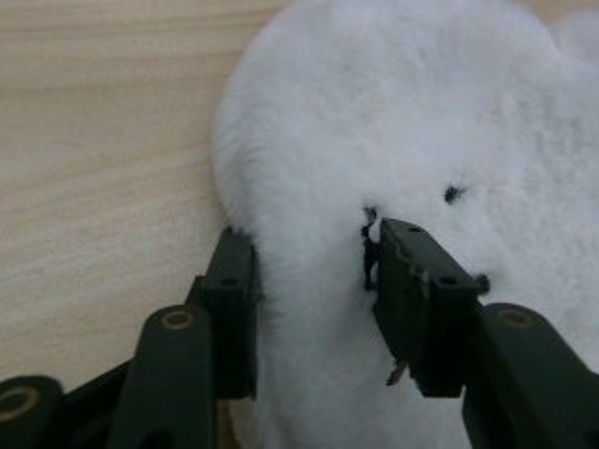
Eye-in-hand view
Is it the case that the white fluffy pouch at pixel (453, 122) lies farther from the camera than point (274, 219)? Yes
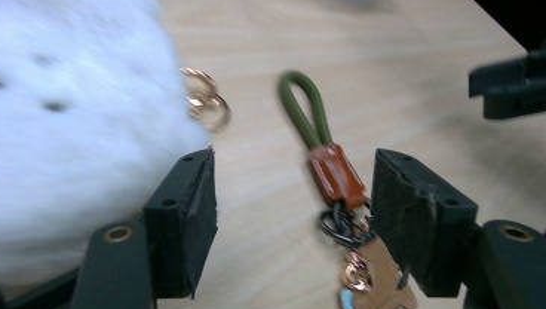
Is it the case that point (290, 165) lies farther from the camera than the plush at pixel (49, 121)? Yes
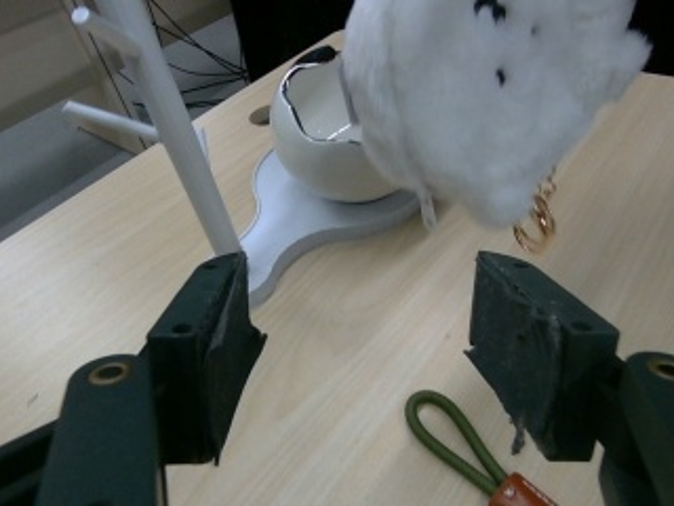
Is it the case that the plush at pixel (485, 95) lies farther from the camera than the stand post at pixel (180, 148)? No
